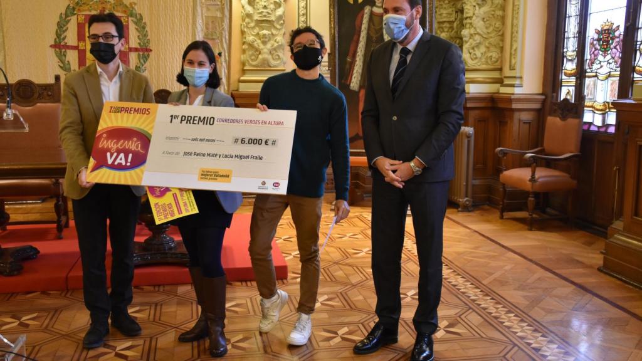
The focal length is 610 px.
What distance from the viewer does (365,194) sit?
7.21 metres

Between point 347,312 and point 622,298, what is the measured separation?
1830mm

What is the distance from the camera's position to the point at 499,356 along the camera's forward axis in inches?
121

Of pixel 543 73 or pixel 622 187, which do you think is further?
pixel 543 73

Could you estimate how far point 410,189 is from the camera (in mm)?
2861

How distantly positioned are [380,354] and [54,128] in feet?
13.0

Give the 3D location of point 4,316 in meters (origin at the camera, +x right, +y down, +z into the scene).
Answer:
(-1.87, 0.80, 3.59)

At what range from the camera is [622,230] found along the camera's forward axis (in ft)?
14.5

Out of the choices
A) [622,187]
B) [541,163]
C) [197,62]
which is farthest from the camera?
[541,163]

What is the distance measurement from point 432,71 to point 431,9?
13.1ft

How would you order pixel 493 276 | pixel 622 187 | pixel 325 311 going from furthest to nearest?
pixel 622 187 > pixel 493 276 > pixel 325 311

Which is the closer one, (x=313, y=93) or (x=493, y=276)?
(x=313, y=93)

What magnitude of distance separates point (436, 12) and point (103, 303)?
18.3 feet

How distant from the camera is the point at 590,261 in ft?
15.8

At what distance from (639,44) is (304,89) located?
12.2 ft

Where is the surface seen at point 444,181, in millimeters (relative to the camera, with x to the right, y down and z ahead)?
(582, 4, 2865)

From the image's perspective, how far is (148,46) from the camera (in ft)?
22.5

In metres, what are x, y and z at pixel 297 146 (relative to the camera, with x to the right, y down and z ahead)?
(-0.11, -0.17, 2.96)

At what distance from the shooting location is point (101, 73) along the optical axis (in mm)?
2996

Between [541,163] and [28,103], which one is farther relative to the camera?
[541,163]

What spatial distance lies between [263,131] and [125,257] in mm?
1036

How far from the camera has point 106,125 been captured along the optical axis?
9.52 feet

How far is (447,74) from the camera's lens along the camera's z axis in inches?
108
